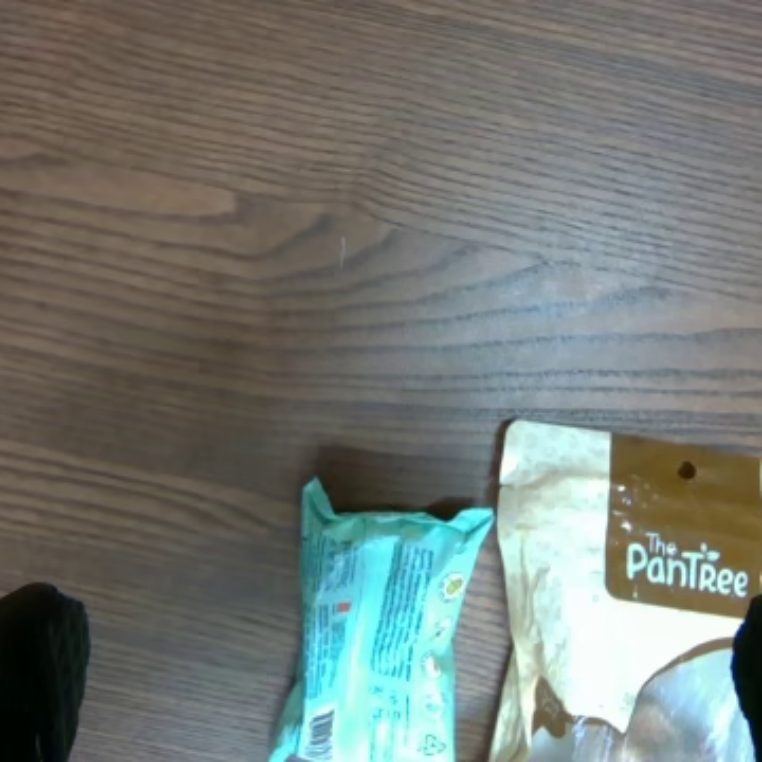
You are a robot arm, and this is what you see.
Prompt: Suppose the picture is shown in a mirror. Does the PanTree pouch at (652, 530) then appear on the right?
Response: No

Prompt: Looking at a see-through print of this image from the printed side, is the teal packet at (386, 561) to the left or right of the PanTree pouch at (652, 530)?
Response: Left

